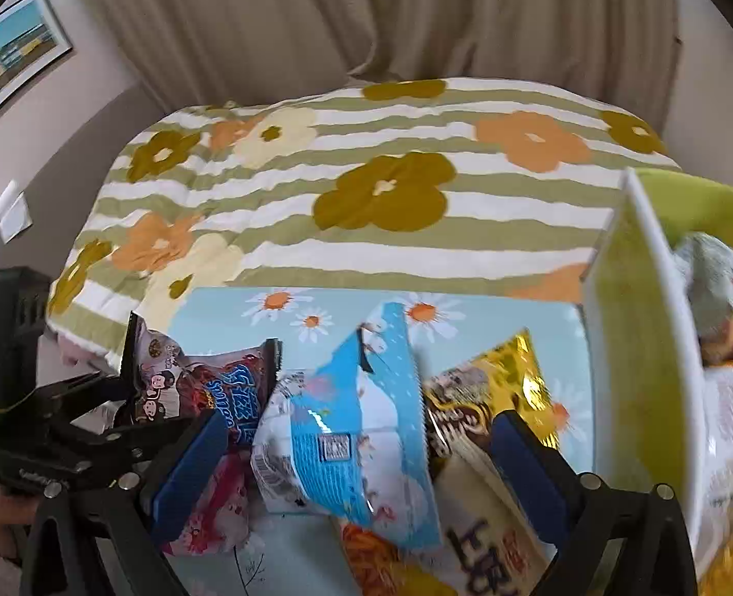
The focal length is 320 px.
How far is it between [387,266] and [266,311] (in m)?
0.25

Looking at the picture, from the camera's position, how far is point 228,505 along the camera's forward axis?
5.93 inches

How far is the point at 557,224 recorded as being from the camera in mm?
451

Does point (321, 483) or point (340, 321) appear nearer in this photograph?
point (321, 483)

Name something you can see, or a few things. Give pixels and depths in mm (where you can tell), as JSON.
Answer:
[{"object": "orange packet", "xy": [398, 580]}, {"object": "striped flower quilt", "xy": [382, 194], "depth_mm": 566}, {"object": "gold bag", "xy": [511, 379], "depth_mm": 147}, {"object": "brown bag", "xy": [187, 384], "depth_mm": 159}, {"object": "white packet", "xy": [490, 539]}, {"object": "yellow-green box", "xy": [634, 364]}]

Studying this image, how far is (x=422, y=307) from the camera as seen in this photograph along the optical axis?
233mm

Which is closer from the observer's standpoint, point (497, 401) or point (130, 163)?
point (497, 401)

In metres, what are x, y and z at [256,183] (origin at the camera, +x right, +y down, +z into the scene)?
(-0.259, -0.277, 0.692)

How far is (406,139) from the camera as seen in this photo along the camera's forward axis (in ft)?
2.15

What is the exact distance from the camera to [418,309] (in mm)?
232

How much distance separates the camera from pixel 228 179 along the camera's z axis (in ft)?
2.45

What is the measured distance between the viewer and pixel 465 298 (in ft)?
0.75

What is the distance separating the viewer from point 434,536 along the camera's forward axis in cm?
9.5

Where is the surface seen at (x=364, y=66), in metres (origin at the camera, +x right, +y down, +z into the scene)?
(0.000, -0.829, 0.910)

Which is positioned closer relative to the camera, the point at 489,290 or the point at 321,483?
the point at 321,483

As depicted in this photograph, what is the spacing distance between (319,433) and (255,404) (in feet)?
0.27

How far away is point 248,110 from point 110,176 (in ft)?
1.91

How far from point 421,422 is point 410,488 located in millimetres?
25
